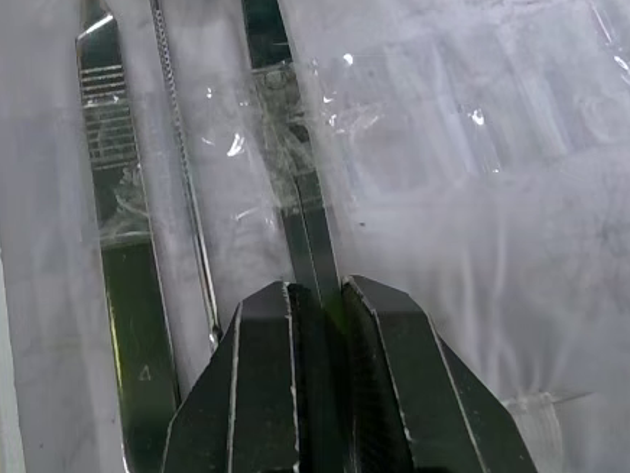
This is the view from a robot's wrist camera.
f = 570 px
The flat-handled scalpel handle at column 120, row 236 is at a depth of 0.11 m.
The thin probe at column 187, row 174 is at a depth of 0.11 m.
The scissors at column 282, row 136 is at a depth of 0.12 m.
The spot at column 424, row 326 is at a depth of 0.08 m.
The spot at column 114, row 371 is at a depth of 0.10 m.
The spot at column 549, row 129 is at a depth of 0.13 m.
